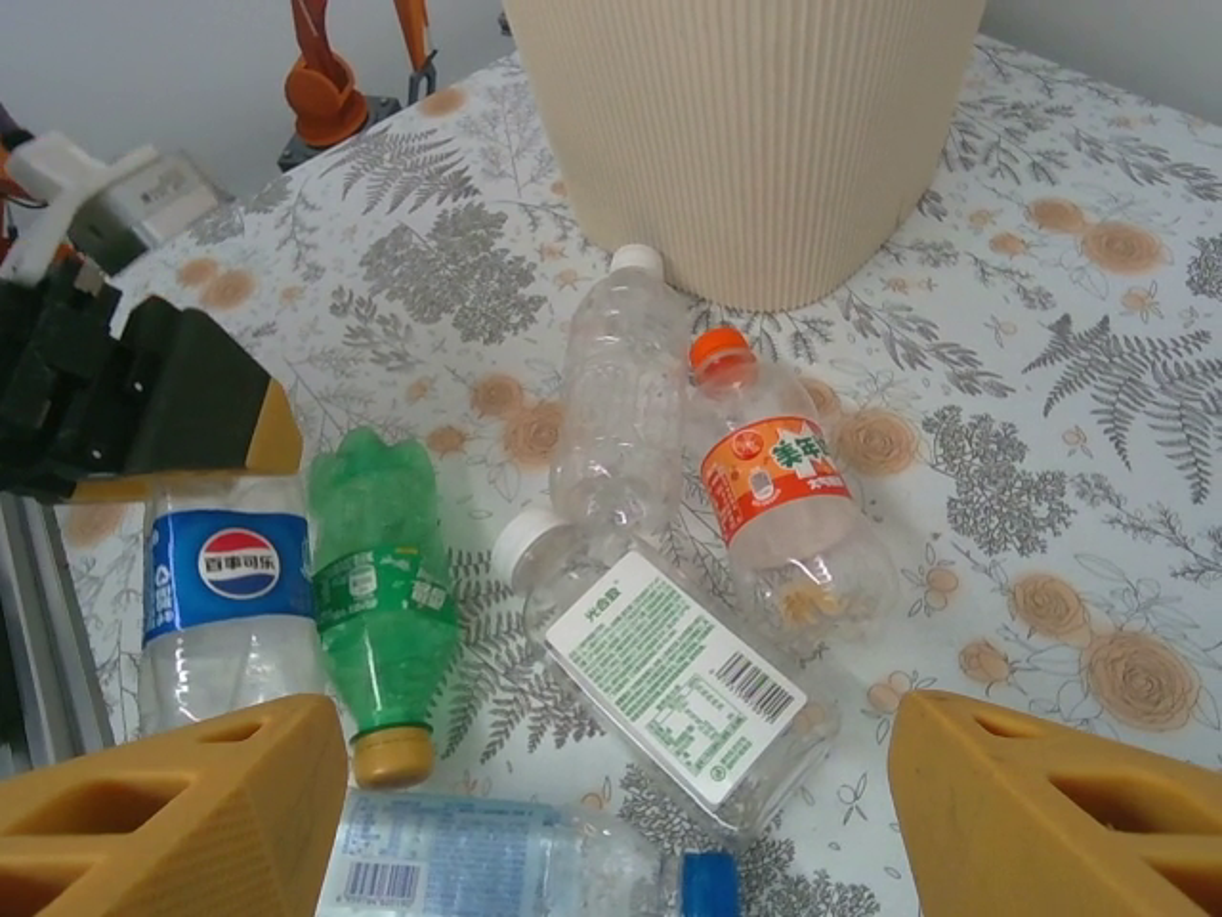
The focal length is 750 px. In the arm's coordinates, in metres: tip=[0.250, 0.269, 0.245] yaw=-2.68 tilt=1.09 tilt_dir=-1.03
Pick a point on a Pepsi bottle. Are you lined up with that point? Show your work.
Pepsi bottle: at (216, 608)
Spot straight below the gripper: (708, 893)
Error right in the picture ≈ -0.157 m
Error up in the picture ≈ 0.080 m
Picture right, in the arm's axes = (cos(yaw), sin(yaw)) = (cos(-2.68), sin(-2.68)) = (-0.895, -0.445)
Picture up, in the arm's axes = (-sin(yaw), cos(yaw)) = (0.445, -0.895)
Move = error right · picture right + error up · picture up = -0.157 · (-0.895, -0.445) + 0.080 · (0.445, -0.895) = (0.176, -0.002) m
Target = tip + move = (0.250, 0.269) + (0.176, -0.002) = (0.426, 0.267) m
Distance to move = √(0.176² + (-0.002)²) = 0.176 m
Lined up (within 0.02 m)? 0.176 ≥ 0.02, so no
